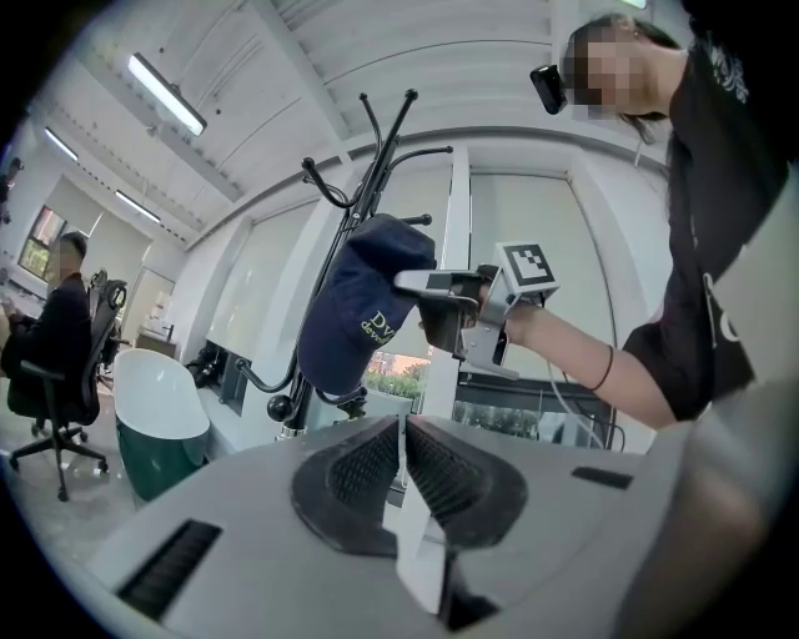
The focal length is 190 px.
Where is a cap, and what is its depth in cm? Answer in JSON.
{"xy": [363, 312], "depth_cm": 22.0}
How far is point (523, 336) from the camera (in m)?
0.196
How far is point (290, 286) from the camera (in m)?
1.023
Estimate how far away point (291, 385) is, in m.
0.233
